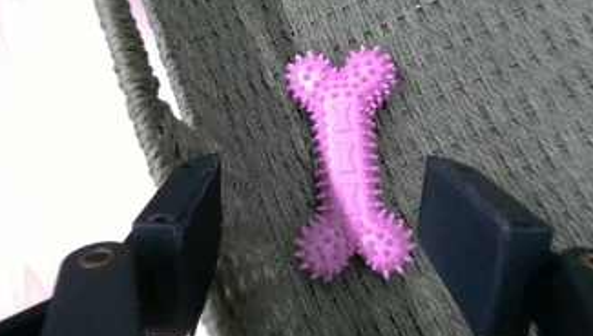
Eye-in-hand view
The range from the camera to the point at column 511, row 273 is 72 mm.
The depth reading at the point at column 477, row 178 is 89 mm.
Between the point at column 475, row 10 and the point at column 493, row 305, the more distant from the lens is the point at column 475, row 10.
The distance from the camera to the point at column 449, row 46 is 224 mm.
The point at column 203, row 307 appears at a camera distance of 85 mm.
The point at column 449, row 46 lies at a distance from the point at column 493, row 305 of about 184 mm.
